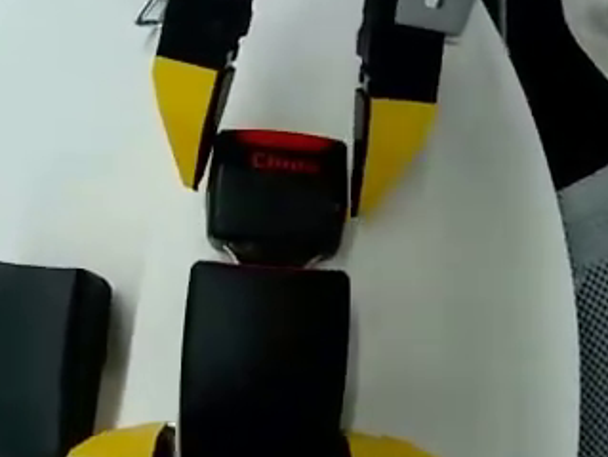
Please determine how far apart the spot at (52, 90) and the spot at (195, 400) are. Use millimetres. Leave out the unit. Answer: 175
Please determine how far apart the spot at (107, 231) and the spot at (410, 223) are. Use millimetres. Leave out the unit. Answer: 125
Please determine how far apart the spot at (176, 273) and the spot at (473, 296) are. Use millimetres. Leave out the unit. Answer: 121
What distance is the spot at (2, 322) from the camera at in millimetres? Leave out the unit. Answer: 100
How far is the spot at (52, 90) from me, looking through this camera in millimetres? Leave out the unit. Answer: 172
